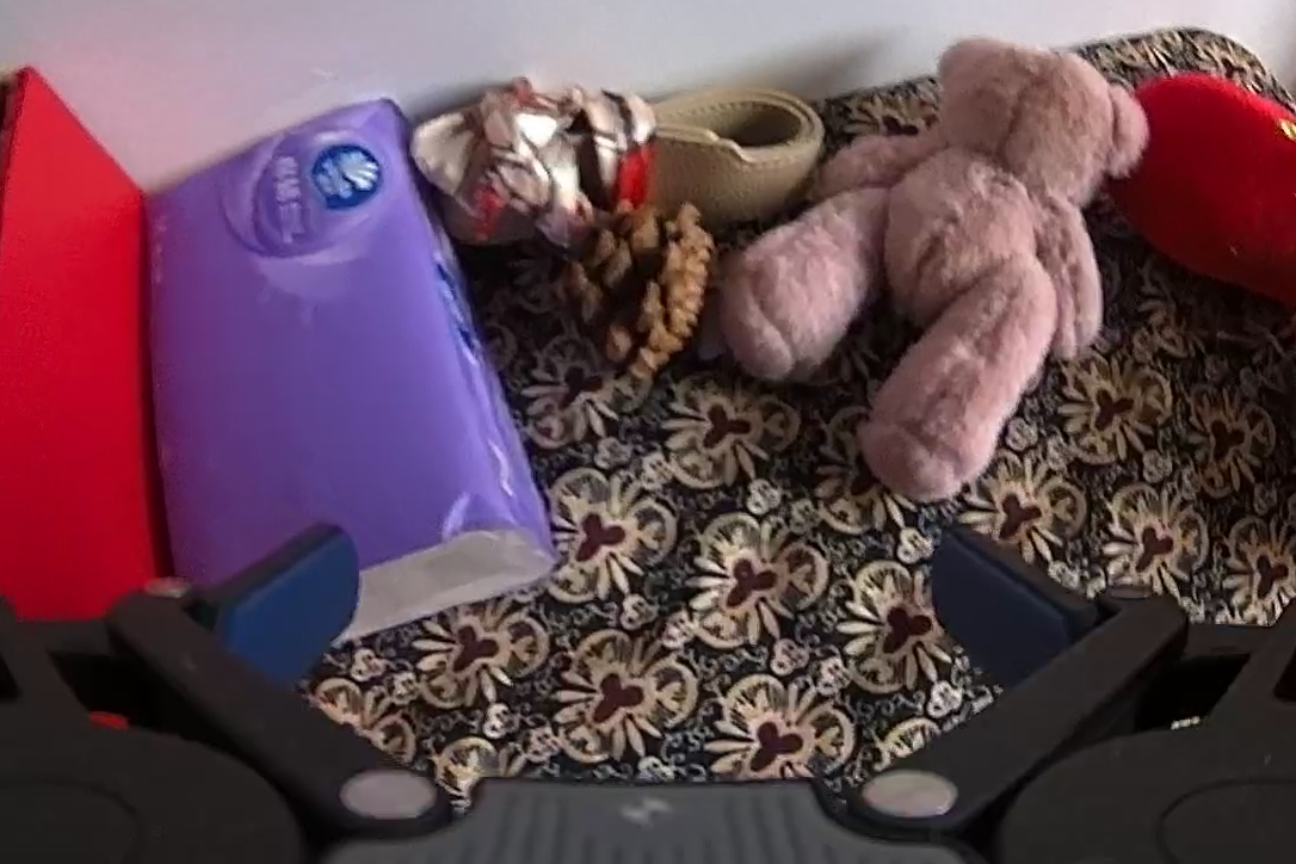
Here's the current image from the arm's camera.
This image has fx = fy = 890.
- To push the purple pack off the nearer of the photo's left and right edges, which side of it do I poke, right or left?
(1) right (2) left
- (1) right
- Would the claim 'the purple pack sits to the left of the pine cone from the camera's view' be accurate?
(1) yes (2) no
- (1) yes
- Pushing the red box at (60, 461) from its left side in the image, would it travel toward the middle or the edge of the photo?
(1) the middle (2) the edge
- (1) the middle
